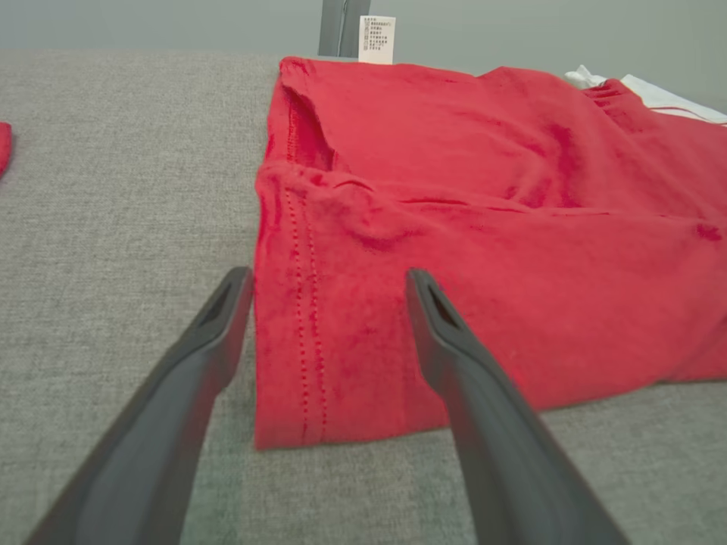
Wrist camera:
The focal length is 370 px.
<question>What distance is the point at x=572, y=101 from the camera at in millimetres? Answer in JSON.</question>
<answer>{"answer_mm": 245}</answer>
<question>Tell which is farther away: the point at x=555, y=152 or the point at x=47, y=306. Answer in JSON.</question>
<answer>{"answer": "point at x=555, y=152"}</answer>
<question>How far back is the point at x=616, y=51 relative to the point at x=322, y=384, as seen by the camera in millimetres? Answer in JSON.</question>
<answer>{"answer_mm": 608}</answer>
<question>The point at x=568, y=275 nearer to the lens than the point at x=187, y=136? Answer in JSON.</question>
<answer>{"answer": true}</answer>
